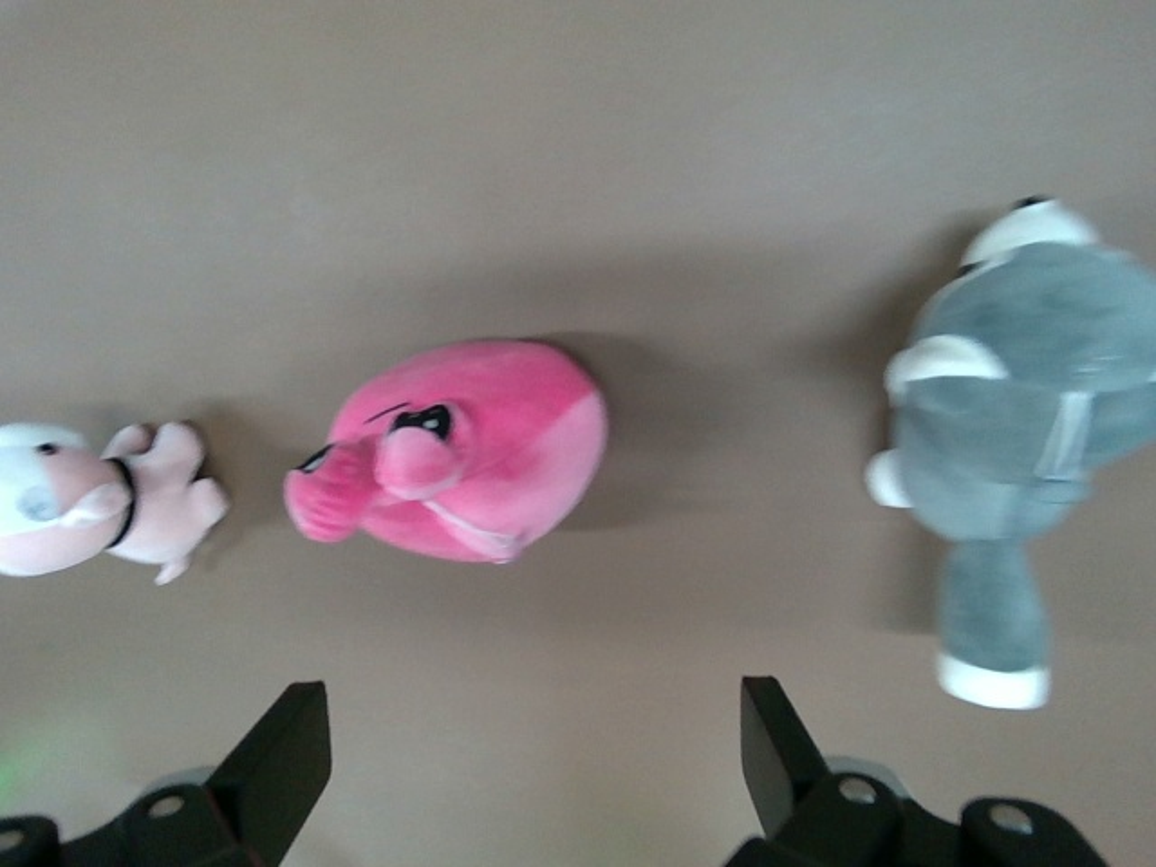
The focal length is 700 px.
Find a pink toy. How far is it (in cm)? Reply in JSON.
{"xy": [459, 456], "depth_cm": 36.6}
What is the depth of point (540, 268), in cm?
49.5
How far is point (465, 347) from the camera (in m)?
0.48
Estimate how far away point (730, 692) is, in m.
0.56
